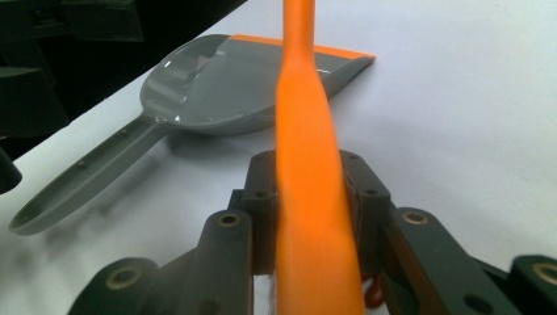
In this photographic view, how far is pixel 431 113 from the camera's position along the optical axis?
17.4 cm

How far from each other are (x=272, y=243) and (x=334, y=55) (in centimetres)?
19.8

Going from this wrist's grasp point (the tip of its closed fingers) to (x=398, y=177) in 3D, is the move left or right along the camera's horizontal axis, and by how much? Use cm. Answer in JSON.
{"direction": "right", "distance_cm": 5.6}

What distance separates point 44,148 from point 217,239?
342mm

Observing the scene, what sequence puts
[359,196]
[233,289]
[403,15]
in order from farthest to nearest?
[403,15]
[359,196]
[233,289]

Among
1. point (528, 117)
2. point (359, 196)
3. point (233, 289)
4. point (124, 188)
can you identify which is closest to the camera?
point (233, 289)

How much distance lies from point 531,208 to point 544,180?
17 mm

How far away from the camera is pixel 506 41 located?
19.4 centimetres

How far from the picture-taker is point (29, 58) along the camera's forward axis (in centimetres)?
15.1

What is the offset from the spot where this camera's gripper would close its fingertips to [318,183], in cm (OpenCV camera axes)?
(0.3, 0.1, -2.9)

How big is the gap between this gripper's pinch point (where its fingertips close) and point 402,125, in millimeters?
96

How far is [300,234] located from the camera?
7.4 centimetres

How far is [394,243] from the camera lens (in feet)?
0.215

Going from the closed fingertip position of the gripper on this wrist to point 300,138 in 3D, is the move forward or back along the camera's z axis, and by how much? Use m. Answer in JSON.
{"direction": "back", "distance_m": 0.020}

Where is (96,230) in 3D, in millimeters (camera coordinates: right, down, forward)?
(-127, 52, 198)

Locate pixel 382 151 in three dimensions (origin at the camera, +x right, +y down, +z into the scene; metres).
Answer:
(0.061, -0.003, 0.167)

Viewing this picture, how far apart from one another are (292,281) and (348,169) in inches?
1.52

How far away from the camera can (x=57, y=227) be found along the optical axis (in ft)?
0.697

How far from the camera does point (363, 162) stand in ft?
0.312

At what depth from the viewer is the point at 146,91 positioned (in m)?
0.232

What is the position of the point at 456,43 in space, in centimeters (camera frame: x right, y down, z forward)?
(13.1, -8.3, 20.8)

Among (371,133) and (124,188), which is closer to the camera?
(371,133)

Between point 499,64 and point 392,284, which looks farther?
point 499,64

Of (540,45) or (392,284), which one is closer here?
(392,284)

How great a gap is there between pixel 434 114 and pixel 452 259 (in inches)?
5.56

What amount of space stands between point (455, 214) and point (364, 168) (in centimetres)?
7.2

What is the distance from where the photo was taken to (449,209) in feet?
0.439
